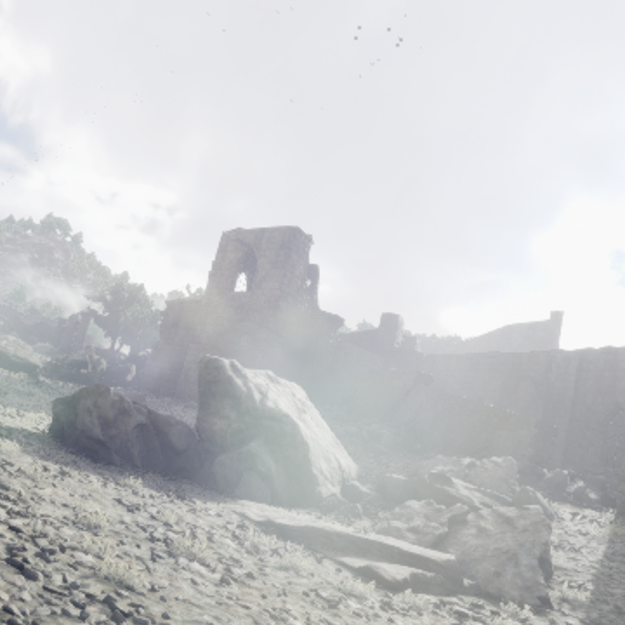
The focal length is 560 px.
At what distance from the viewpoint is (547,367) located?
31.2 m

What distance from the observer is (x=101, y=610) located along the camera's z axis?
3742mm

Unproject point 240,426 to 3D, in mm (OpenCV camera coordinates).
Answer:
(-1889, 2946, 13923)

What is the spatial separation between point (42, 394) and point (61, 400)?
14.7 metres

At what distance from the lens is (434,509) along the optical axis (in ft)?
40.4

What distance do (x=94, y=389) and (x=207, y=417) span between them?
9.61ft

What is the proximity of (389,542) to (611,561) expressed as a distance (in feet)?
15.8

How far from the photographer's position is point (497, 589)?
30.1 ft

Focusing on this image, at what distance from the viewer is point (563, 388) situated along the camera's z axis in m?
29.7

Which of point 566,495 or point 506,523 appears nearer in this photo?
point 506,523

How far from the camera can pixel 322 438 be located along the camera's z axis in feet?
53.7

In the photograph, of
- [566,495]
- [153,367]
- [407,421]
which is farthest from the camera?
[153,367]

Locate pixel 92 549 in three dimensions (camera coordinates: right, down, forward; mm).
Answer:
(-2159, 2342, 5093)

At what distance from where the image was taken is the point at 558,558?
454 inches

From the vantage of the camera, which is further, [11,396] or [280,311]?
[280,311]

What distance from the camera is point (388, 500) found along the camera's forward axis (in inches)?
603

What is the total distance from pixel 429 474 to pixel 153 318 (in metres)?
61.2

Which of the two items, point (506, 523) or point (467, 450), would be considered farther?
point (467, 450)

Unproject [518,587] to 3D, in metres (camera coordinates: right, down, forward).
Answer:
(3.19, 4.41, 9.20)

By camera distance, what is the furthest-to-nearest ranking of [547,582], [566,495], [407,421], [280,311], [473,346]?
[473,346] → [280,311] → [407,421] → [566,495] → [547,582]

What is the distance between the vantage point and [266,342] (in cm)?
3119

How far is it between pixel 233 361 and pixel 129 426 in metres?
3.27

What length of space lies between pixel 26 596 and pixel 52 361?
4452cm
